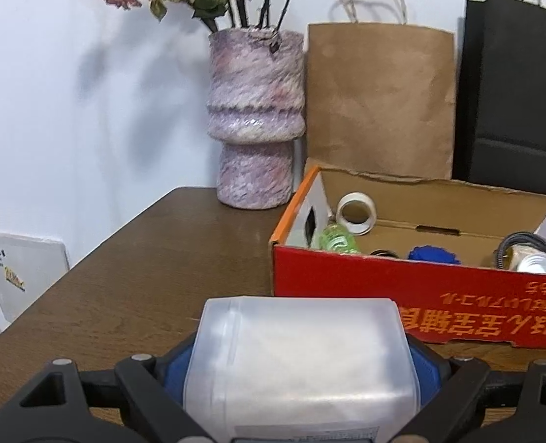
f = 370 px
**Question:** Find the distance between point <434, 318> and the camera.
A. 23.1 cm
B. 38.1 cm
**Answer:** A

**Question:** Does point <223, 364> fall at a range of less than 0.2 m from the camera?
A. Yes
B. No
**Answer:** A

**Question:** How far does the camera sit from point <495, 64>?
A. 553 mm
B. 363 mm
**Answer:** B

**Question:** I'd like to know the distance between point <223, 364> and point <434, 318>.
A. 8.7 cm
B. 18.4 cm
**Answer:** B

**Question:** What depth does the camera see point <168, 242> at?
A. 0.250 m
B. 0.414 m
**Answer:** B

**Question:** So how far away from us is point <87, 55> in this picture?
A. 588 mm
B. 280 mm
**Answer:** A

